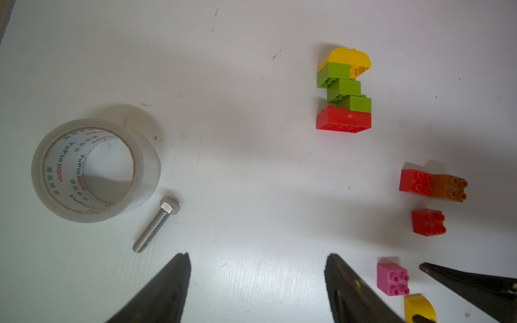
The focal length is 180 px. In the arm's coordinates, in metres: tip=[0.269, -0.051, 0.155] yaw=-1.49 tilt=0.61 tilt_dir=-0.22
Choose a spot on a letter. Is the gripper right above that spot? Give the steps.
Letter: pixel (344, 92)
Where the gripper would land: (235, 214)
Gap right in the picture ≈ 0.140 m
Gap up in the picture ≈ 0.150 m
Picture right, in the arm's axes = (cos(yaw), sin(yaw)) = (cos(-1.49), sin(-1.49)) = (0.081, -0.997)
Picture up, in the arm's axes = (-sin(yaw), cos(yaw)) = (0.997, 0.081)
Move = gap right × picture right + gap up × picture up = 0.140 × (0.081, -0.997) + 0.150 × (0.997, 0.081) = (0.161, -0.127) m
New position = tip + move = (0.269, -0.051) + (0.161, -0.127) = (0.430, -0.178) m
Length of the move = √(0.161² + (-0.127)²) = 0.205 m
Lined up (within 0.02 m)? 0.205 ≥ 0.02, so no
